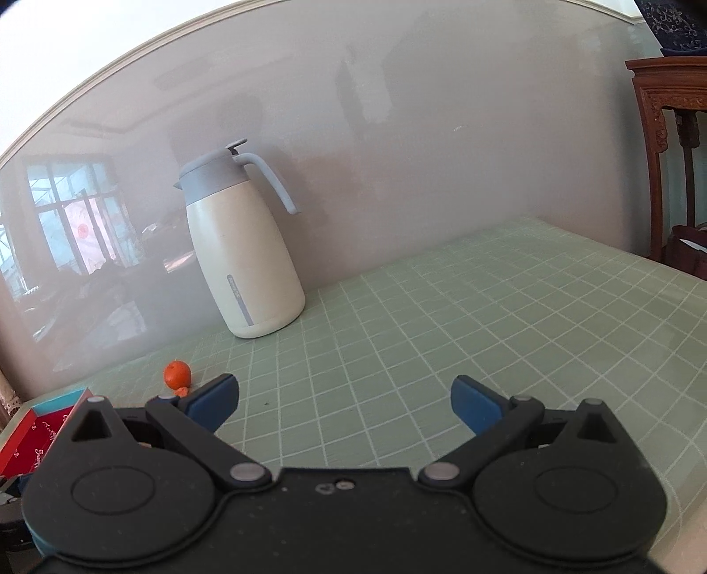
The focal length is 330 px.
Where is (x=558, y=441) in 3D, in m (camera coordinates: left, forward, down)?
(-0.050, 0.060, 0.033)

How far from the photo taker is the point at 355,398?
28.8 cm

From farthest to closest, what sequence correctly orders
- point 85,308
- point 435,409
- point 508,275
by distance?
point 85,308, point 508,275, point 435,409

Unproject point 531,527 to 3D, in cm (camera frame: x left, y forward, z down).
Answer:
(-3.0, 3.7, 3.7)

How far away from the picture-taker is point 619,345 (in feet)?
0.696

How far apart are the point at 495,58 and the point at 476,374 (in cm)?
61.4

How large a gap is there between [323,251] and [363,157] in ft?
0.572

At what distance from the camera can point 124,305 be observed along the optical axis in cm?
53.2

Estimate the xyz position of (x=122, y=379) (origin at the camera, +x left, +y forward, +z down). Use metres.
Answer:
(0.392, 0.468, 0.139)

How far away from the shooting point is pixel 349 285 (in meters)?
0.528

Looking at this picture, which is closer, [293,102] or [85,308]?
[293,102]

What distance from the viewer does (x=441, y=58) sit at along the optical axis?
1.528ft

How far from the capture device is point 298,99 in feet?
1.526

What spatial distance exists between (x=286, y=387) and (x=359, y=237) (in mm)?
312

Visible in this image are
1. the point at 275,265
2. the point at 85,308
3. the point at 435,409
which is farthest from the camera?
the point at 85,308

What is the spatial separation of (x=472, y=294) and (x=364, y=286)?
0.581ft

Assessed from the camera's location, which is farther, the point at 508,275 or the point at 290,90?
the point at 290,90

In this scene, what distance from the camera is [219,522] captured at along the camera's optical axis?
42mm

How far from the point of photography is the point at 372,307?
43.7 centimetres

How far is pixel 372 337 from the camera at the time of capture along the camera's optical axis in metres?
0.374

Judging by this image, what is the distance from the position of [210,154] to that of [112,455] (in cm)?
42.0

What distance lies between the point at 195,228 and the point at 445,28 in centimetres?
57.5

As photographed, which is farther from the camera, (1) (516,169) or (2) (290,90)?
(1) (516,169)
